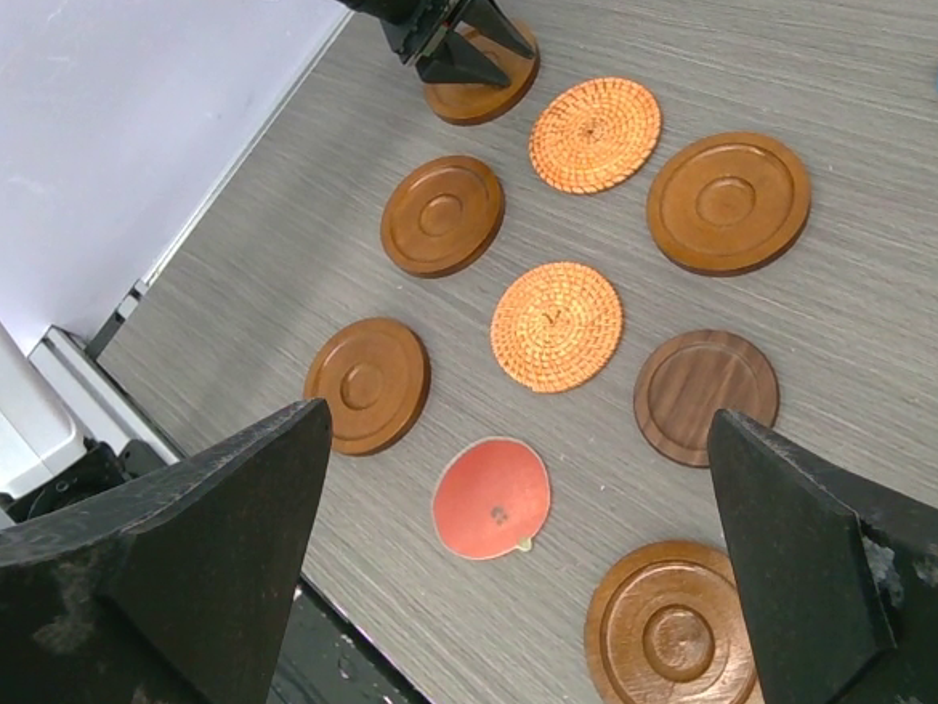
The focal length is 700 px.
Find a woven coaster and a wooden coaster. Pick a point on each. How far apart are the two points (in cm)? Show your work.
Woven coaster: pixel (558, 313), depth ≈ 49.8 cm
Wooden coaster: pixel (728, 204), depth ≈ 47.8 cm
Difference in the image plane ≈ 13.8 cm
Depth difference = 49.8 − 47.8 = 2.0 cm
Straight-line distance = √(difference in the image plane² + depth difference²) = √(13.8² + 2.0²) = 13.9 cm
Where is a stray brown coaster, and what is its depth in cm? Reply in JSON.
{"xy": [369, 366], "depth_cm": 54.0}
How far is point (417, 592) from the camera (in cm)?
46.6
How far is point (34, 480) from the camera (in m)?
0.418
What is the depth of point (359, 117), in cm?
66.3
